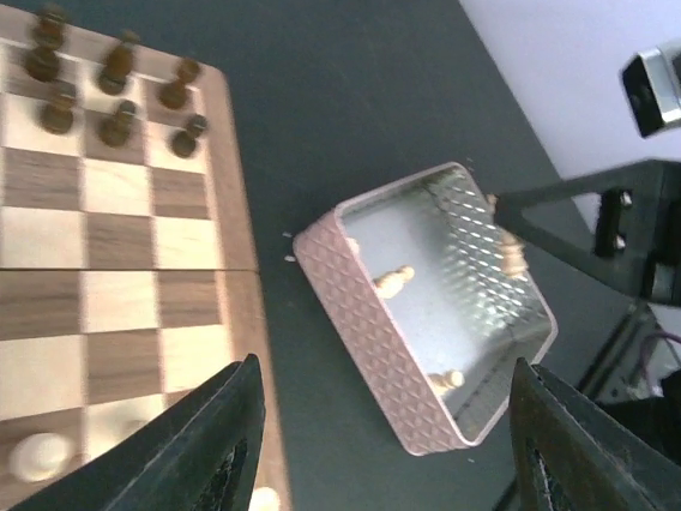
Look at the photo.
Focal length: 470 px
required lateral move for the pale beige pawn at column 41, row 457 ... left
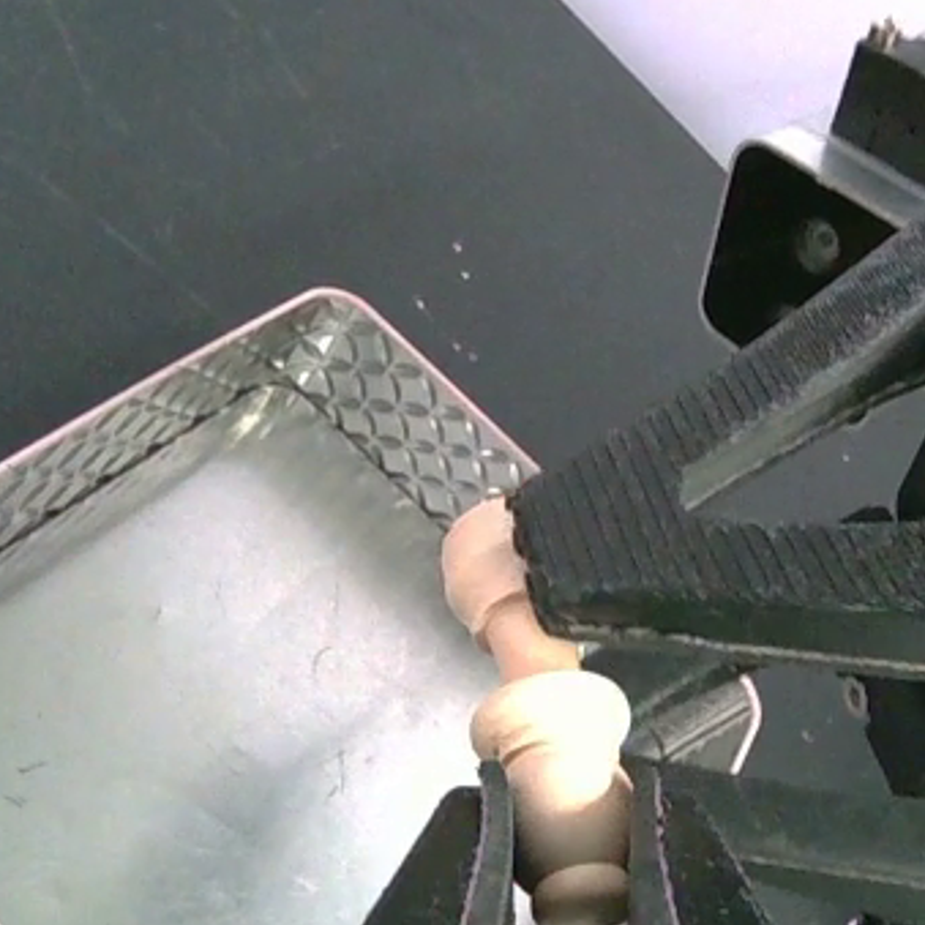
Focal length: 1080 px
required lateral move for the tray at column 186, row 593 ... left
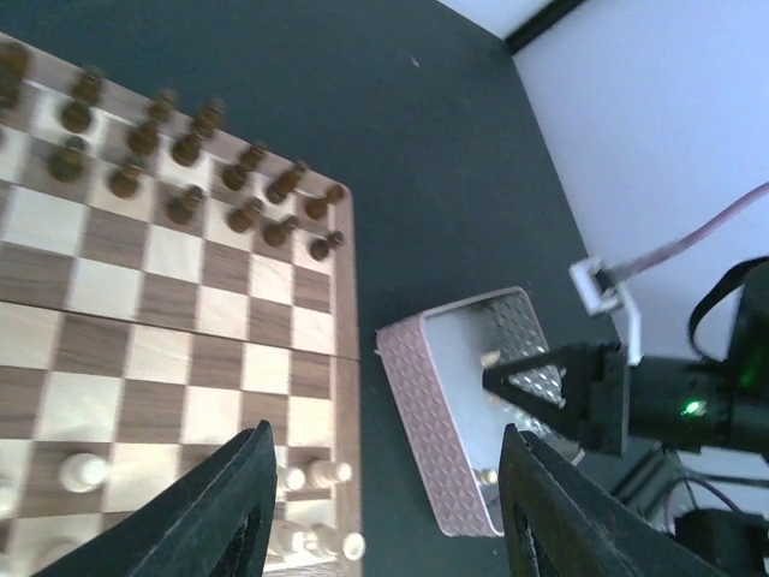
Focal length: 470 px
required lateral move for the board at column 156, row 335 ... left
